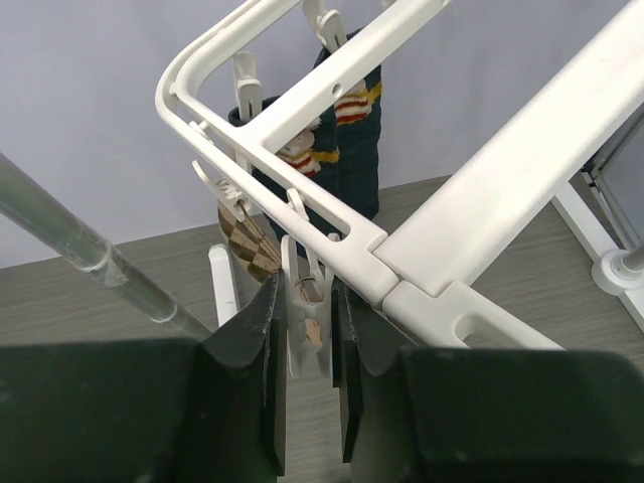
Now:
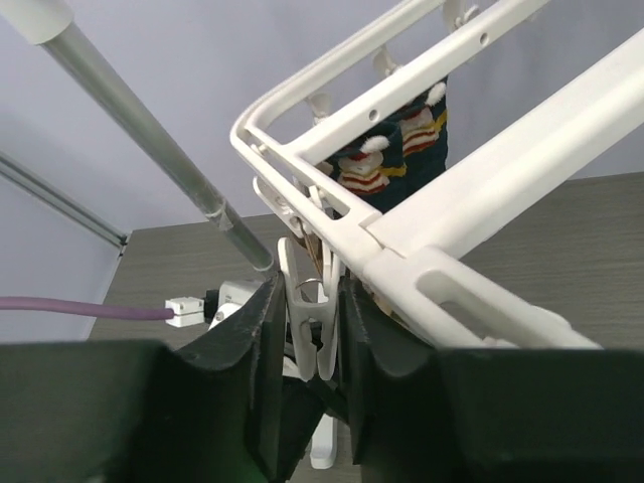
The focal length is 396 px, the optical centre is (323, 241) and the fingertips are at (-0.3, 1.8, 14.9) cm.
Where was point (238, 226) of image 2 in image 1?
[131, 275]
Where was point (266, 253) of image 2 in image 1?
[166, 299]
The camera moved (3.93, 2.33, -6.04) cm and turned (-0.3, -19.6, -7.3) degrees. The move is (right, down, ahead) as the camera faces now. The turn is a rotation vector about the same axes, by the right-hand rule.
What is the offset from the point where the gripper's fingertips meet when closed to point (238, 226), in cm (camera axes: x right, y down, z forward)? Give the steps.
In image 1: (131, 275)
Lens distortion: small
Corrected for the turn = (131, 275) rotated by (0.3, 19.6, 7.3) degrees = (277, 256)
Disparity in x = 277 - 238 = 39 px
Pixels from centre = 277 - 323 = -46 px
Depth = (focal length * move right - pixels from centre * move ahead) / disparity = (396 * 3.93 - (-46) * (-6.04)) / 39 = (1556.28 - 277.84) / 39 = 1278.44 / 39 = 32.8 cm
Right of the camera = (x - centre x) * depth / focal length = (238 - 323) * 32.8 / 396 = -7.0 cm
Down from the camera = (y - centre y) * depth / focal length = (226 - 241) * 32.8 / 396 = -1.2 cm
Offset = (right, down, depth) - fingertips = (-7.0, -1.2, 32.8) - (-0.3, 1.8, 14.9) = (-6.7, -3.0, 17.9) cm
Between the fingers? no
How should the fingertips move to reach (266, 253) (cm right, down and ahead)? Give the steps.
In image 1: (166, 299)
Lens distortion: small
Corrected for the turn = (166, 299) rotated by (0.3, 19.6, 7.3) degrees = (303, 282)
Disparity in x = 303 - 266 = 37 px
Pixels from centre = 303 - 323 = -20 px
Depth = (focal length * move right - pixels from centre * move ahead) / disparity = (396 * 3.93 - (-20) * (-6.04)) / 37 = (1556.28 - 120.8) / 37 = 1435.48 / 37 = 38.8 cm
Right of the camera = (x - centre x) * depth / focal length = (266 - 323) * 38.8 / 396 = -5.6 cm
Down from the camera = (y - centre y) * depth / focal length = (253 - 241) * 38.8 / 396 = 1.2 cm
Offset = (right, down, depth) - fingertips = (-5.6, 1.2, 38.8) - (-0.3, 1.8, 14.9) = (-5.3, -0.6, 23.9) cm
Between the fingers? no
